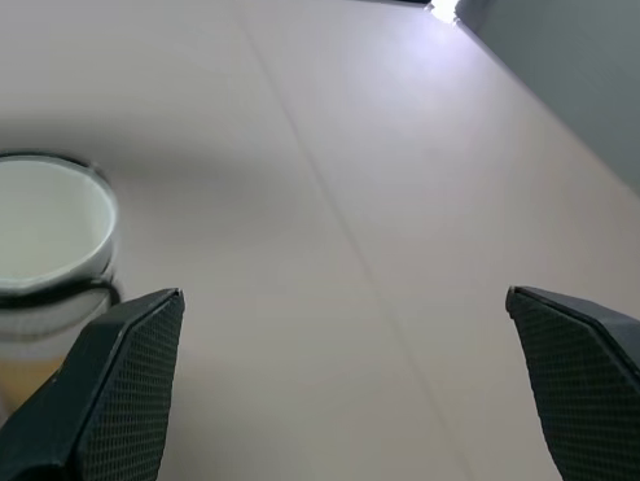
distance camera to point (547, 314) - 9.0 cm
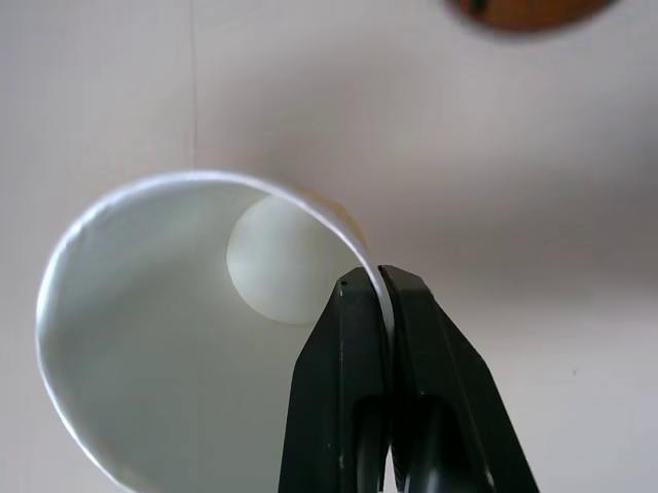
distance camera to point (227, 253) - 15.5 cm
